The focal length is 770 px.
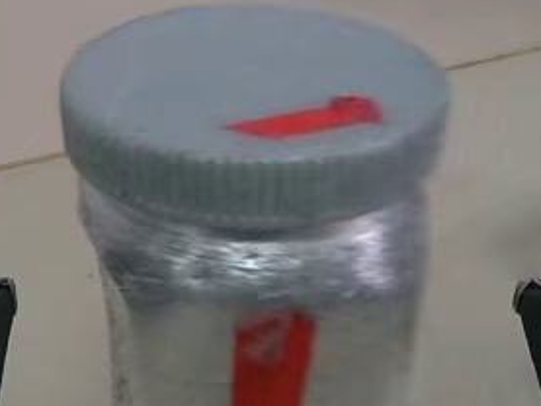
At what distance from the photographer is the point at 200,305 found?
0.282 ft

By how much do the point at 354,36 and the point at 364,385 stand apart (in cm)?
4.6

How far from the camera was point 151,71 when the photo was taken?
9.5cm

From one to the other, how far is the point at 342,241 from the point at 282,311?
0.011 metres

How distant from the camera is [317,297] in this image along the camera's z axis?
0.088m

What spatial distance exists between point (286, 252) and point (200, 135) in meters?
0.016

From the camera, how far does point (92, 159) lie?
8.4 cm

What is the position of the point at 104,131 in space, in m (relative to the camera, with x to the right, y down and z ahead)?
(-0.018, -0.008, 0.083)

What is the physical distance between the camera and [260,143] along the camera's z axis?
0.081m

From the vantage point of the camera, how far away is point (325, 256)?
8.6 cm

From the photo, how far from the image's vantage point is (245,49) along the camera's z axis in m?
0.102

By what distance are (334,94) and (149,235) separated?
2.7 centimetres

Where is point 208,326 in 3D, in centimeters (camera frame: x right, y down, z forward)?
(-0.7, 1.4, 8.7)

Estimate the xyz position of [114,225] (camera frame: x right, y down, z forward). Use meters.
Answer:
(-0.018, 0.003, 0.086)

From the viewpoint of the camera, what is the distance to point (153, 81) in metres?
0.093

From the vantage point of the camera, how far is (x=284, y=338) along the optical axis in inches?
3.51
